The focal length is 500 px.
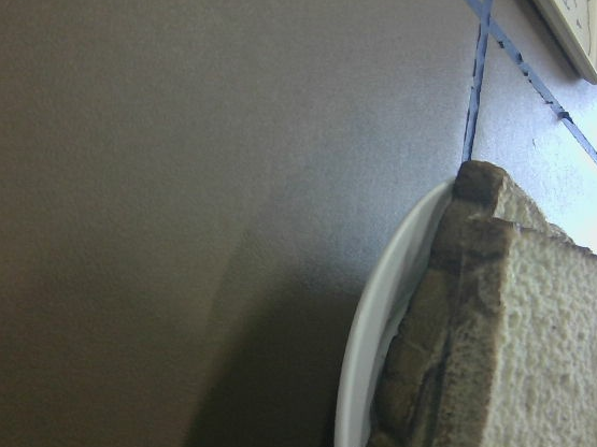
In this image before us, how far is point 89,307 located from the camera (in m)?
0.12

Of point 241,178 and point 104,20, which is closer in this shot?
point 104,20

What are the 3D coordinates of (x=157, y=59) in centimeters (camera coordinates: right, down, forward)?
(-3.7, -4.3, 13.3)

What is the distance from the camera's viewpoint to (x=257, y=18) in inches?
6.19

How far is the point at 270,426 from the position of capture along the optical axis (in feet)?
0.52

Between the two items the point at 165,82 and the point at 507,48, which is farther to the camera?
the point at 507,48

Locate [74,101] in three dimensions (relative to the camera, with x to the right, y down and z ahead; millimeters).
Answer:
(-52, -29, 118)

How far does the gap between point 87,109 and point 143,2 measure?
33 millimetres

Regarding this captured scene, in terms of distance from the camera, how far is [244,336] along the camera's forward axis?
152mm

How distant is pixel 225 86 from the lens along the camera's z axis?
148 mm

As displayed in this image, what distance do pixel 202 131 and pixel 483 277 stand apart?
9.2 centimetres

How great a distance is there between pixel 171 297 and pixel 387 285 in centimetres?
6.1

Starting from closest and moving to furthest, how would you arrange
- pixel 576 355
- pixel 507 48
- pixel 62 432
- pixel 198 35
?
pixel 62 432, pixel 198 35, pixel 576 355, pixel 507 48

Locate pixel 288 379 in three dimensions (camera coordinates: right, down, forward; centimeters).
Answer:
(-0.3, 5.1, 16.5)

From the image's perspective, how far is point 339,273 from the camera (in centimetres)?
18.3

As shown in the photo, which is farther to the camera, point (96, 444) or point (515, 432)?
point (515, 432)

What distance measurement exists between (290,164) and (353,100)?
0.140 feet

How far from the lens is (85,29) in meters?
0.12

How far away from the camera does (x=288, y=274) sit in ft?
0.54

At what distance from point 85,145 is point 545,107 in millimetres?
309

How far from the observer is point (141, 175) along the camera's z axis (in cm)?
12.9

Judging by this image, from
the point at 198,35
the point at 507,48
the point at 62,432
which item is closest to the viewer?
the point at 62,432

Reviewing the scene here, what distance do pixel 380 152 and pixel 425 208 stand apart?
2.04 inches
